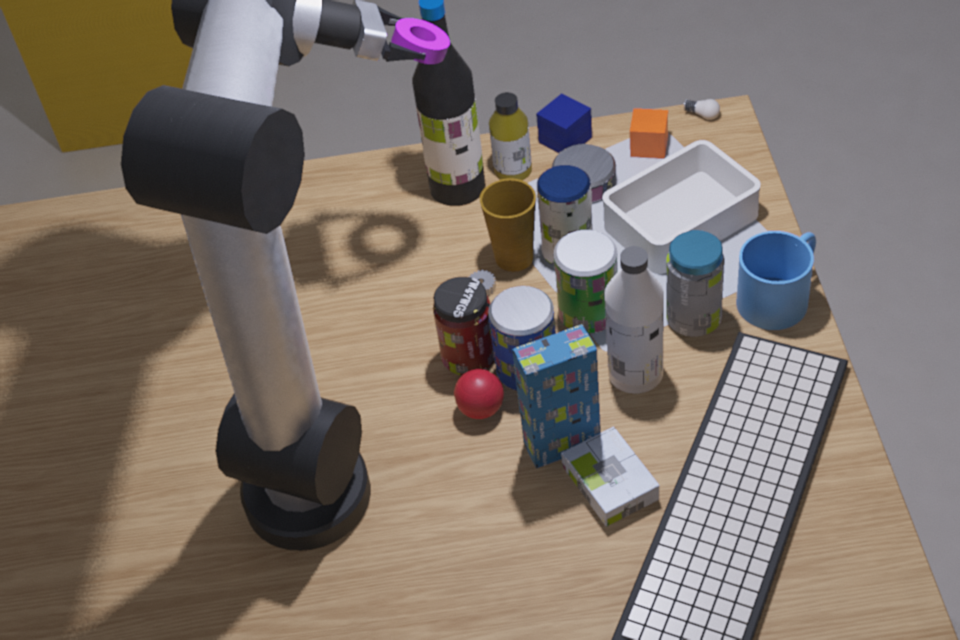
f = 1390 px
<question>Order the spot at pixel (2, 3) and the can at (518, 325) by distance to the camera: which is closest?</question>
<answer>the can at (518, 325)</answer>
<question>Order the spot at pixel (699, 473) and the bulb at (703, 108) by distance to the camera: which is closest?</question>
<answer>the spot at pixel (699, 473)</answer>
<question>Order the spot at pixel (709, 242) and the block at (564, 124) by distance to the camera: which is closest?</question>
<answer>the spot at pixel (709, 242)</answer>
<question>Order the spot at pixel (621, 108) and the bottle at (448, 121) by distance to the camera: which is closest?</question>
<answer>the bottle at (448, 121)</answer>
